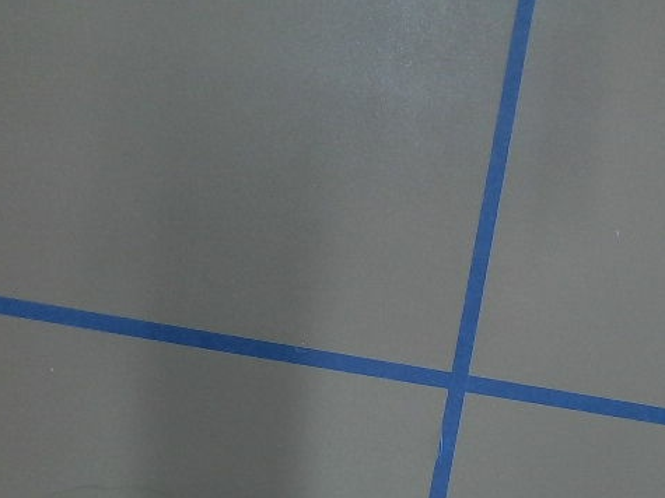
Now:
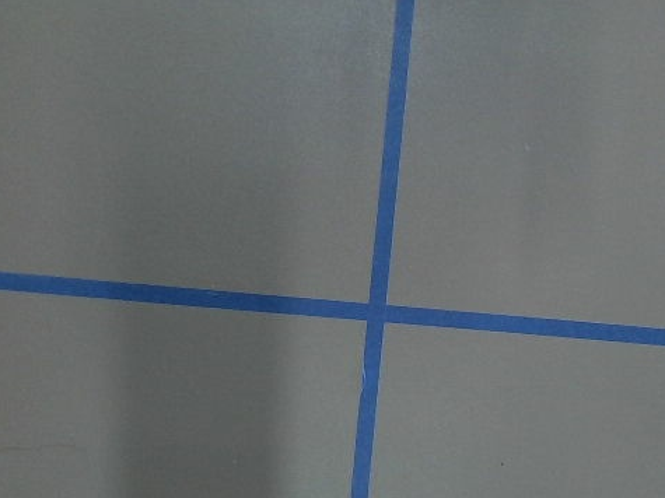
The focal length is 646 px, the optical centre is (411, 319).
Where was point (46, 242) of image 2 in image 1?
[145, 288]
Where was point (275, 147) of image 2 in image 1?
[374, 214]
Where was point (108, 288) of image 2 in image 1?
[200, 338]
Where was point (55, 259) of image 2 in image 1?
[151, 305]
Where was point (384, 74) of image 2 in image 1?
[486, 151]
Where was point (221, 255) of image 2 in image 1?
[313, 314]
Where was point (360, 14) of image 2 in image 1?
[468, 92]
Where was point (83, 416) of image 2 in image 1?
[164, 461]
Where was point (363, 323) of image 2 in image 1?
[444, 391]
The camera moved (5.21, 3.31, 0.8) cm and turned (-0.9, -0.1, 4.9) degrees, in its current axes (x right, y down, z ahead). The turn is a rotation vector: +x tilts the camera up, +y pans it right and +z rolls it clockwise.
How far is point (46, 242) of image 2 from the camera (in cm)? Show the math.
Match in image 1: (145, 288)
Lens distortion: small
Corrected for the turn = (145, 288) rotated by (0.9, 0.1, -4.9) degrees = (144, 301)
Parallax in x = 144 − 46 = 98 px
Pixels from centre = 144 − 411 = -267 px
Depth = (focal length × move right − pixels from centre × move ahead) / parallax = (646 × 5.21 − (-267) × 0.8) / 98 = (3365.66 − (-213.6)) / 98 = 3579.26 / 98 = 36.5 cm
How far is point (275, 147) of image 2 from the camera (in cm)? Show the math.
Match in image 1: (374, 214)
Lens distortion: small
Corrected for the turn = (374, 214) rotated by (0.9, 0.1, -4.9) degrees = (366, 207)
Parallax in x = 366 − 275 = 91 px
Pixels from centre = 366 − 411 = -45 px
Depth = (focal length × move right − pixels from centre × move ahead) / parallax = (646 × 5.21 − (-45) × 0.8) / 91 = (3365.66 − (-36)) / 91 = 3401.66 / 91 = 37.4 cm
